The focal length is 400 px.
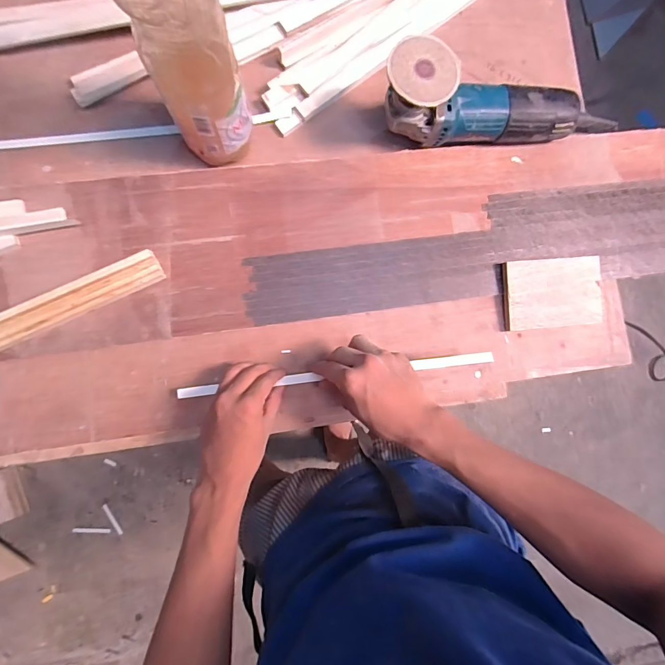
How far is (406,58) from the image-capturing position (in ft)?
1.392

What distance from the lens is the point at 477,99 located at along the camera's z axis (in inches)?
18.82

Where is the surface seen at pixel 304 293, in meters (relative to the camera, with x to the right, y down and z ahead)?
(-0.036, -0.049, 0.506)

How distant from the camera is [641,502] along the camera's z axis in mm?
1425

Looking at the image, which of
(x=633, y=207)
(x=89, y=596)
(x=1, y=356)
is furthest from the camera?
(x=89, y=596)

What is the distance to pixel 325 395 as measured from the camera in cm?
49.1

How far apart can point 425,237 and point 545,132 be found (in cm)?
20.1

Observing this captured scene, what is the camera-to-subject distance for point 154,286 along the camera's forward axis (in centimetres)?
49.7

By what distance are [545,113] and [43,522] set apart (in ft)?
5.437

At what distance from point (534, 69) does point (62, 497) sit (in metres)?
1.611

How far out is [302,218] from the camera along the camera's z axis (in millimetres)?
508

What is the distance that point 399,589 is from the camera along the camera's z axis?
32.3 cm

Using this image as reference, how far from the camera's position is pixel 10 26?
1.585ft

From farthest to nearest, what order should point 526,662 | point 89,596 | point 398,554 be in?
point 89,596 > point 398,554 > point 526,662

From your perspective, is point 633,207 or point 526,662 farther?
point 633,207

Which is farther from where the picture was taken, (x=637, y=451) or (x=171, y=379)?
(x=637, y=451)

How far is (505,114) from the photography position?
0.482 m

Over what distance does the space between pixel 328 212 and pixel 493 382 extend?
309mm

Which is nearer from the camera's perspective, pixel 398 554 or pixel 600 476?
pixel 398 554

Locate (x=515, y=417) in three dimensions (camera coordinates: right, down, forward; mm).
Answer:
(653, 304, 1422)

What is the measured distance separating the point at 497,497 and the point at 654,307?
5.166ft

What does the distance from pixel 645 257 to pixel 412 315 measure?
1.094ft

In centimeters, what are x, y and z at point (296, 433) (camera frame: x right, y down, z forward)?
(-12.4, 34.3, 136.0)
